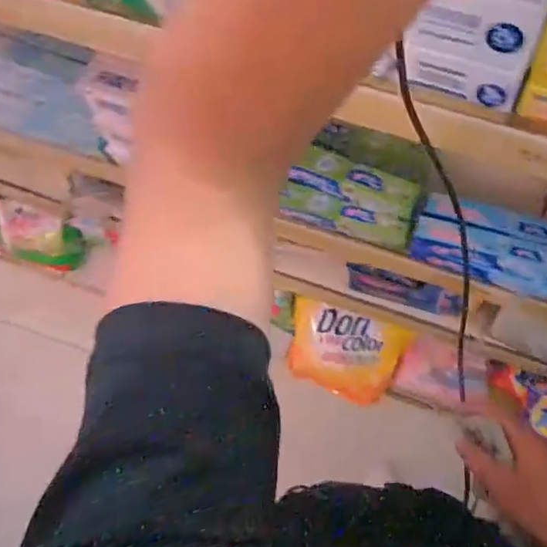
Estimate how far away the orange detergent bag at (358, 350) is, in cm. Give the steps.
Edges: (293, 300), (415, 337)
Real size ~ 31.0 cm
Size in the image = sqrt((415 - 293)**2 + (337 - 300)**2) = 127 px
Focal length ~ 560 px
Distance = focal length * real size / size in the image = 560 * 31.0 / 127 = 136.7 cm
